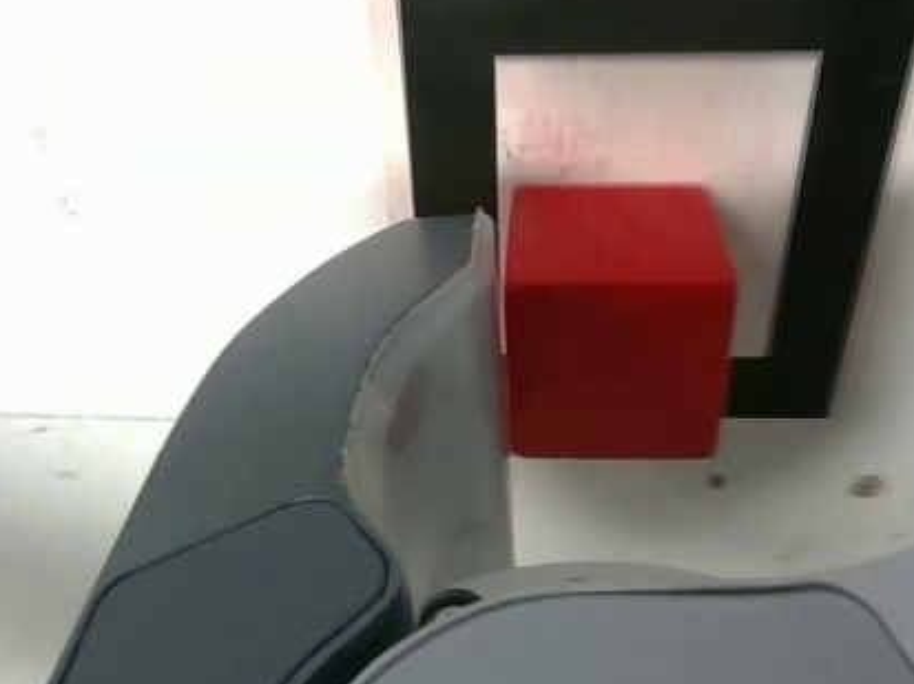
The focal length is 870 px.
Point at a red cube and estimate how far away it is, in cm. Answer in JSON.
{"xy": [618, 282], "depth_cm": 14.5}
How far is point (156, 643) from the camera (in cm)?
6.6
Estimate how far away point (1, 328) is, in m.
0.209
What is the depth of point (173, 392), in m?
0.216
